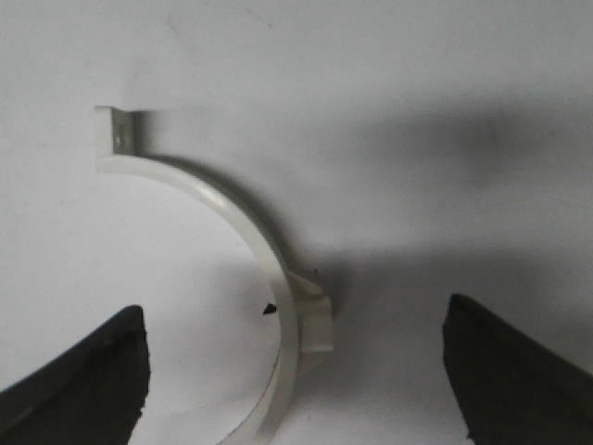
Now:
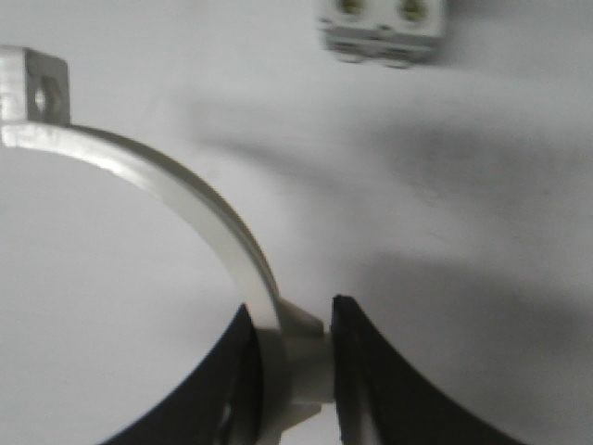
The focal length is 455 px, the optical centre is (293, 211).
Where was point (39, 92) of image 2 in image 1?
moved
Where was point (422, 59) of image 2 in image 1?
out of view
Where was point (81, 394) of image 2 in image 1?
out of view
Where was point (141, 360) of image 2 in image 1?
out of view
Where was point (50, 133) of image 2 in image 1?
moved
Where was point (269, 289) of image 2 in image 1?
moved
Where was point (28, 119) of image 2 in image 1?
moved
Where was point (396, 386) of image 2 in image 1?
on the gripper
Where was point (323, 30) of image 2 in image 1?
out of view
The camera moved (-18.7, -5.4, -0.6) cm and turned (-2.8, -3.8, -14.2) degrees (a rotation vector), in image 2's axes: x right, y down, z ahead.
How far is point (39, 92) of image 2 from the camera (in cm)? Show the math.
Match in image 1: it moved, so can't triangulate
Depth ≈ 9.5 cm
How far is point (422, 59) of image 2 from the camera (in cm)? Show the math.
Match in image 1: out of view, so can't triangulate
Depth ≈ 17.6 cm
